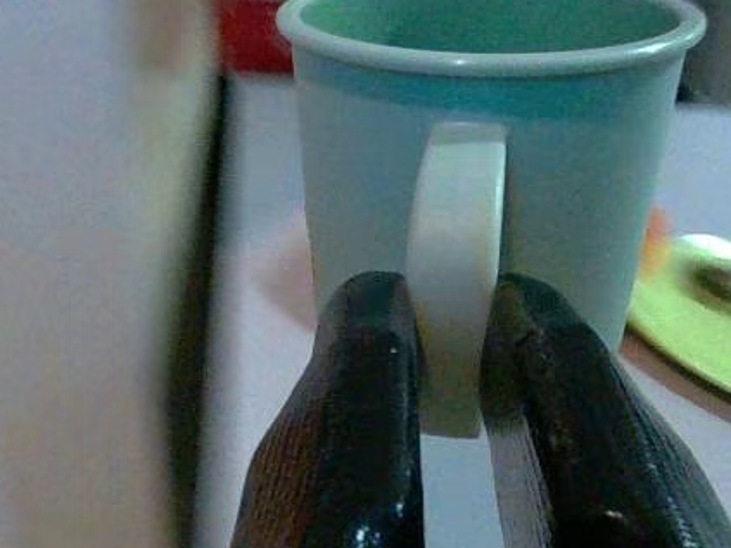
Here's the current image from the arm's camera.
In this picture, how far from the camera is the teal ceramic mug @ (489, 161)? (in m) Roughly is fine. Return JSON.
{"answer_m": 0.10}
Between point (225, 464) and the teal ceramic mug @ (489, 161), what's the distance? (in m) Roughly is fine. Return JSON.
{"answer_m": 0.22}
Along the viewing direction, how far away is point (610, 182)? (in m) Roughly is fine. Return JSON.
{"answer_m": 0.12}
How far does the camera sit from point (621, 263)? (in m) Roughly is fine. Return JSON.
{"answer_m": 0.14}
